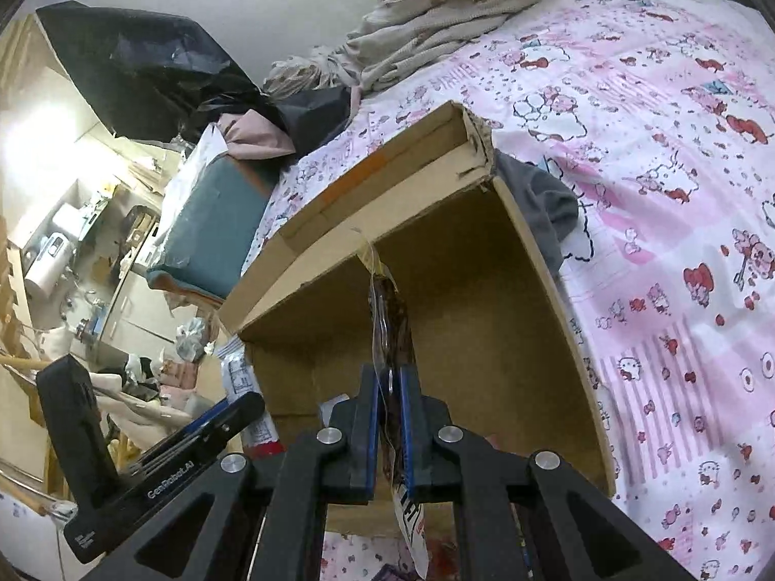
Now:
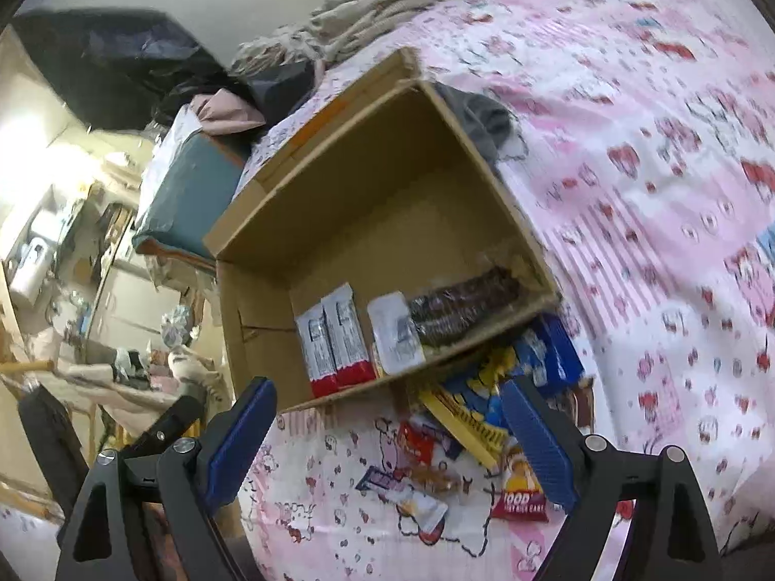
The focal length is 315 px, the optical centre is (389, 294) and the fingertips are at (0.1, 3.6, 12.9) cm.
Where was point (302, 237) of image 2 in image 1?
[332, 322]
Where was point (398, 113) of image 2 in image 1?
[459, 211]
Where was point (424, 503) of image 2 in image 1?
out of view
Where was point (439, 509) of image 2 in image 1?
out of view
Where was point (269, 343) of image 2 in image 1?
[287, 430]
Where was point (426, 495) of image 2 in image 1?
out of view
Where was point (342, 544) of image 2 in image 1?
out of view
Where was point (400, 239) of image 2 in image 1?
[445, 343]
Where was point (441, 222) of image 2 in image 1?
[493, 334]
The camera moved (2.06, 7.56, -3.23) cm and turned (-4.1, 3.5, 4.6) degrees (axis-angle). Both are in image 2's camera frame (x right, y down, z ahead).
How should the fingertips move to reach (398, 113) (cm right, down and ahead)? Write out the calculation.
In image 1: (459, 211)
Lens distortion: too large to triangulate
Estimated depth ≈ 21.9 cm
Right of the camera ≈ 0.7 cm
Down from the camera ≈ -14.3 cm
From the fingertips = (right, down, depth) − fingertips = (0.7, -14.3, 21.9) − (0.1, 3.6, 12.9) = (0.6, -17.9, 9.0) cm
Between the fingers? no
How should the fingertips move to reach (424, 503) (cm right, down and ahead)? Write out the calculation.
In image 1: out of view, so can't triangulate
Estimated depth ≈ 21.0 cm
Right of the camera ≈ 2.8 cm
Down from the camera ≈ 16.7 cm
From the fingertips = (right, down, depth) − fingertips = (2.8, 16.7, 21.0) − (0.1, 3.6, 12.9) = (2.7, 13.1, 8.1) cm
Between the fingers? no
